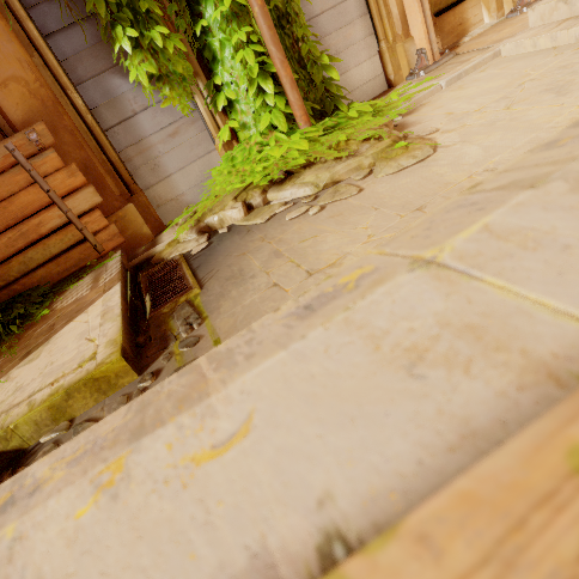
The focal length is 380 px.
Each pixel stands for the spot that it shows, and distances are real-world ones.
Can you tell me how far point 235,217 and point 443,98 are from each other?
287 centimetres

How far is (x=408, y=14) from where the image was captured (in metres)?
5.52

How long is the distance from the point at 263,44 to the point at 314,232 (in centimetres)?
268

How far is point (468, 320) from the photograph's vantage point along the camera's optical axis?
24 cm

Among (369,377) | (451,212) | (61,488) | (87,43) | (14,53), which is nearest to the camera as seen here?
(369,377)

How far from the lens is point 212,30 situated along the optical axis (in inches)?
165

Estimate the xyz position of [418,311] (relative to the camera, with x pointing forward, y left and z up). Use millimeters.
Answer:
(264, -84, -14)

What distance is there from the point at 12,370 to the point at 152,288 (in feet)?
4.25

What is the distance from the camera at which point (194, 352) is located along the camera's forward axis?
96.3 inches

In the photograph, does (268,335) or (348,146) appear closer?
(268,335)

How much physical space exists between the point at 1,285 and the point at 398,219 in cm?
434

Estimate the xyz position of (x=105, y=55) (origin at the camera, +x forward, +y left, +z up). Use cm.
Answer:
(417, 215, 273)

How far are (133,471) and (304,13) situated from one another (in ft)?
19.2

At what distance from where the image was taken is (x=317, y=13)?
5.18 metres

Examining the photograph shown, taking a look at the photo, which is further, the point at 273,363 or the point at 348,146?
the point at 348,146

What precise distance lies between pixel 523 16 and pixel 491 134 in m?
4.50

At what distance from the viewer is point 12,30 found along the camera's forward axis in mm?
3564

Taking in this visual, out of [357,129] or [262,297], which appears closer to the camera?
[262,297]

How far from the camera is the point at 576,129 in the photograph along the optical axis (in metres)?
0.43

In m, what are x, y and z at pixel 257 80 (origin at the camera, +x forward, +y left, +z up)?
(4.49, 0.39, 2.52)

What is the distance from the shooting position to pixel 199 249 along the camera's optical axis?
3869mm

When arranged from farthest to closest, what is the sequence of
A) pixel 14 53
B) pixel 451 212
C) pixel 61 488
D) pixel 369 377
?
1. pixel 14 53
2. pixel 451 212
3. pixel 61 488
4. pixel 369 377

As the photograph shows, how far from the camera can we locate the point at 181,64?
13.7 ft
